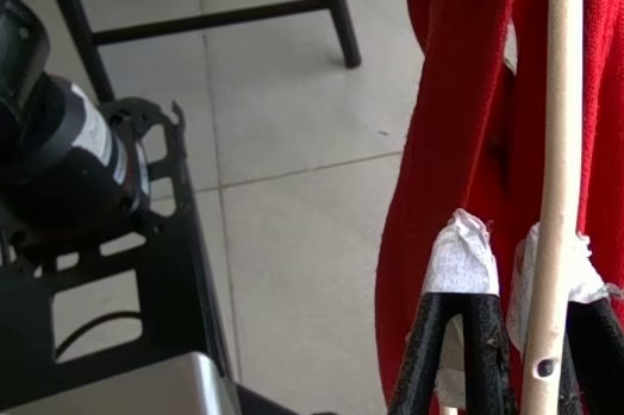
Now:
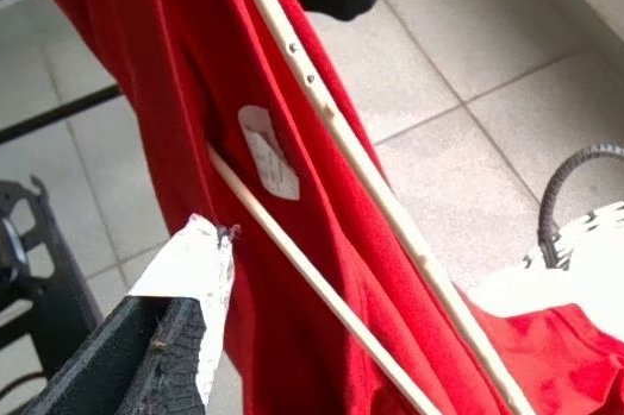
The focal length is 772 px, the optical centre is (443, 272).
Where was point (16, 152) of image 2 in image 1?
[148, 51]
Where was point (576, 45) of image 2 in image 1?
out of view
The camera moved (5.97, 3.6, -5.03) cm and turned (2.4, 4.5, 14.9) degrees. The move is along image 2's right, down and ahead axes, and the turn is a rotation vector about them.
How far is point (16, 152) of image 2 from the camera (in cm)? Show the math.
In image 1: (148, 51)
Lens distortion: small
Corrected for the turn = (148, 51) rotated by (-2.4, -4.5, -14.9) degrees = (35, 171)
Parallax in x = 35 - 16 = 19 px
Pixels from centre = 35 - 443 = -408 px
Depth = (focal length * move right - pixels from centre * move ahead) / parallax = (772 * 5.97 - (-408) * (-5.03)) / 19 = (4608.84 - 2052.24) / 19 = 2556.6 / 19 = 134.6 cm
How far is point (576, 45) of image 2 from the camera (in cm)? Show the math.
In image 1: out of view, so can't triangulate
Depth ~ 133.0 cm
